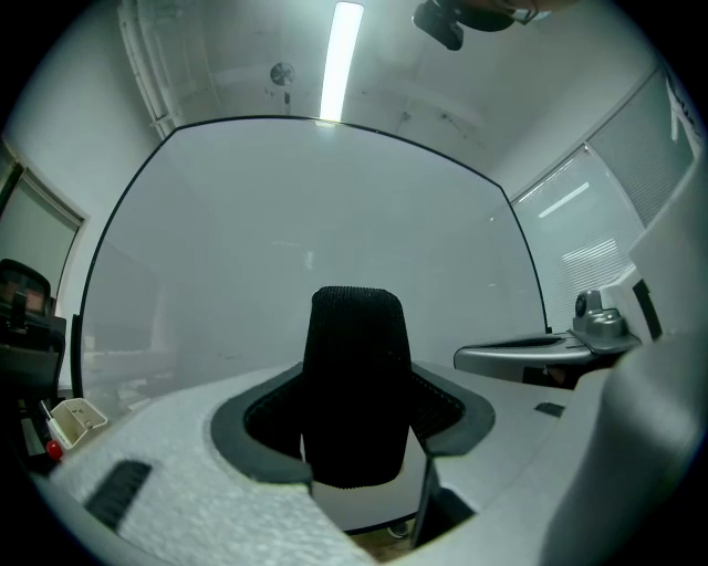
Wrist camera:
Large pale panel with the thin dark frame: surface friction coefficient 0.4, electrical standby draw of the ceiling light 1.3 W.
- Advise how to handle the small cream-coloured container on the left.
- Keep it upright so nothing spills out.
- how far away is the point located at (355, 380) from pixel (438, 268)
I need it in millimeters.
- 251 mm.
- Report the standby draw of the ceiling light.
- The ceiling light's standby draw is 1.3 W.
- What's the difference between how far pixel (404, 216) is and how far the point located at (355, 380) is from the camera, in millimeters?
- 201 mm.
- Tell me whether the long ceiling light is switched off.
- No, the long ceiling light is on.
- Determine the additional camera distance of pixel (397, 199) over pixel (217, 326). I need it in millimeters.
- 132 mm.
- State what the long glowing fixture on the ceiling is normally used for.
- Lighting the room.
